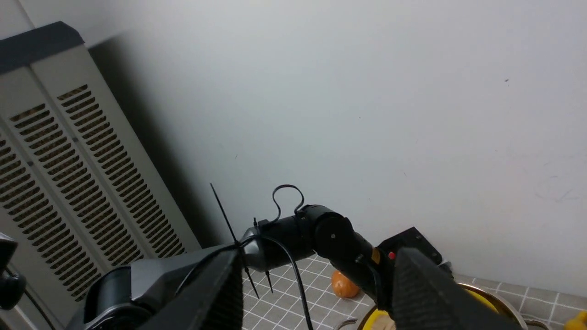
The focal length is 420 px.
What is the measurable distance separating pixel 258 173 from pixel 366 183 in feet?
1.079

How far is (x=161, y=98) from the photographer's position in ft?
3.844

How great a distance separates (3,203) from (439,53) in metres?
1.009

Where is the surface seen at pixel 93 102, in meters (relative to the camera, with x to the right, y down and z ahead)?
(-0.569, -0.192, 1.142)

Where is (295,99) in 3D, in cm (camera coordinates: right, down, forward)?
(-1.5, -15.2, 86.1)

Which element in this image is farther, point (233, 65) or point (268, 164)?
point (268, 164)

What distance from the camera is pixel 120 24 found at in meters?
1.092

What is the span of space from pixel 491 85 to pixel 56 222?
1.051 metres

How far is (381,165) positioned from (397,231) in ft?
0.541

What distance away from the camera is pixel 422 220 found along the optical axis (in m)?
0.837

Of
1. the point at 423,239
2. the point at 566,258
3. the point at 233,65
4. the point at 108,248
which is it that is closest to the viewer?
the point at 423,239

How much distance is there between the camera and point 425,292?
92mm

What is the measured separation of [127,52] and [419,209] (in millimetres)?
878

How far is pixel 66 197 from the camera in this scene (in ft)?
3.580

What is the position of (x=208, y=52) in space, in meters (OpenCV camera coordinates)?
(-0.211, -0.273, 0.943)

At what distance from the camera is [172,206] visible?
1329 millimetres

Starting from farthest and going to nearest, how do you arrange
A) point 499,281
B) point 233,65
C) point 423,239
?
point 233,65 > point 499,281 > point 423,239

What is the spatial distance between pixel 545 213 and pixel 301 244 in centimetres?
42.5

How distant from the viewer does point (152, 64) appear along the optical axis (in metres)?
1.109

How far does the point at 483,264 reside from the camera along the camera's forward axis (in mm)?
807

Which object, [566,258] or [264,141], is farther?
[264,141]

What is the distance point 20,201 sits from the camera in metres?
1.012
